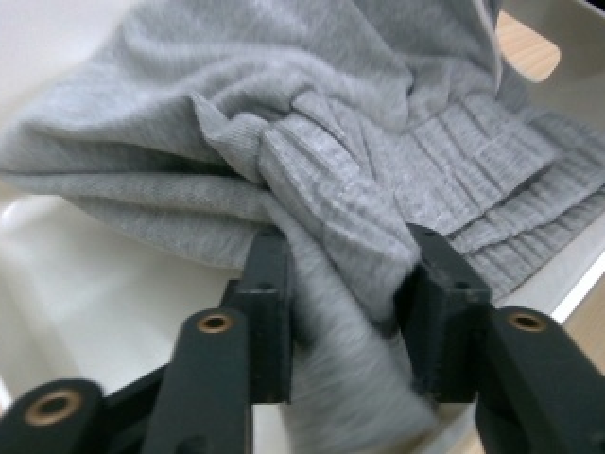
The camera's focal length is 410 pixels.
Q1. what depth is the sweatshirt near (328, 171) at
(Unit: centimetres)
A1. Roughly 9.3 cm

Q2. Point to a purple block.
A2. No purple block in view, so I can't say.

